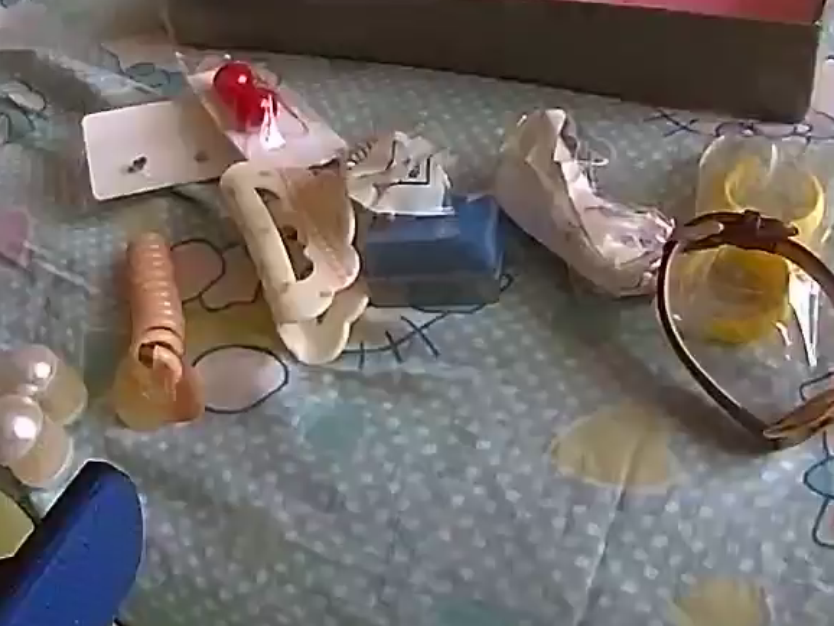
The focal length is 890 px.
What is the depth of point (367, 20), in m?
0.359
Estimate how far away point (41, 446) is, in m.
0.251
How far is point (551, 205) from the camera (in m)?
0.282
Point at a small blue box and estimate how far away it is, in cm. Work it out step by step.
Location: (420, 261)
Edge pixels: (362, 271), (500, 247)
Span in pixels = √((500 − 362)² + (271 − 247)²) = 140 px
Physical span ≈ 4.4 cm
Distance from the camera = focal length × physical span ÷ span in pixels = 890 × 4.4 ÷ 140 = 28.0 cm
